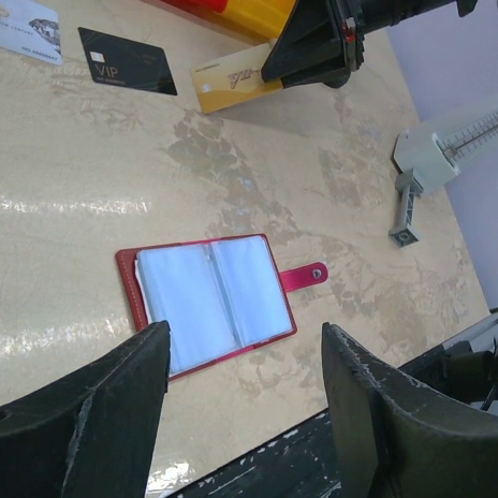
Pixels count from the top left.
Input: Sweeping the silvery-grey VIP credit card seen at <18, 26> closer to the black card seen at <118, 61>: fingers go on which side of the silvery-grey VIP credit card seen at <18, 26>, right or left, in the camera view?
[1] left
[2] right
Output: [1]
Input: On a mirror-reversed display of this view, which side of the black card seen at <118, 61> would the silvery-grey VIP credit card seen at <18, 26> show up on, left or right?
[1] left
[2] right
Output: [2]
